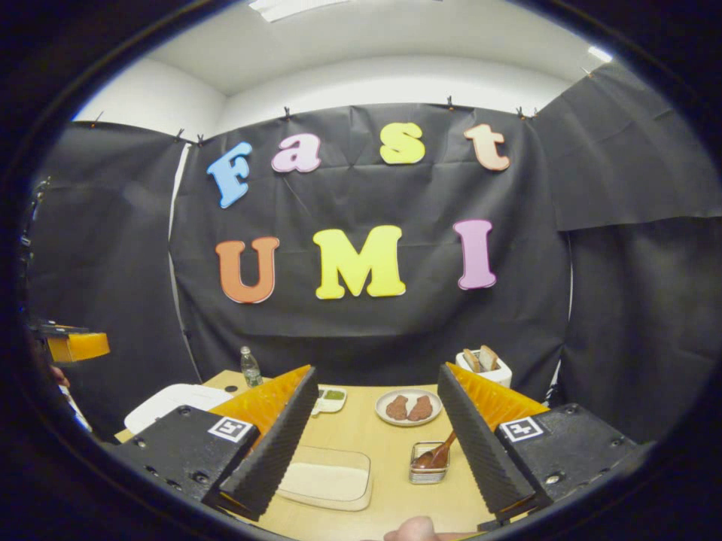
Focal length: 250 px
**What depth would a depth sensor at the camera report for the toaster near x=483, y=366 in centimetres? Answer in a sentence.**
Along the camera's viewing axis, the toaster near x=483, y=366 is 58.4cm out.

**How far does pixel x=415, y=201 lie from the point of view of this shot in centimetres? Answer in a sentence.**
The range from the camera to pixel x=415, y=201 is 92.2cm.

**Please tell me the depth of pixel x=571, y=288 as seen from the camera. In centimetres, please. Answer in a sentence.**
In this image, the depth of pixel x=571, y=288 is roughly 75.6cm.

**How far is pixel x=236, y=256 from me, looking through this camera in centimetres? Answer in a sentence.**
The estimated depth of pixel x=236, y=256 from the camera is 94.2cm.

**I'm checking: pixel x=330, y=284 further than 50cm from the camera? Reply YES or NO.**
YES

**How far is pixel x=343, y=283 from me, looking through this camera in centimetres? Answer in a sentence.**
Pixel x=343, y=283 lies at roughly 94.3cm from the camera.

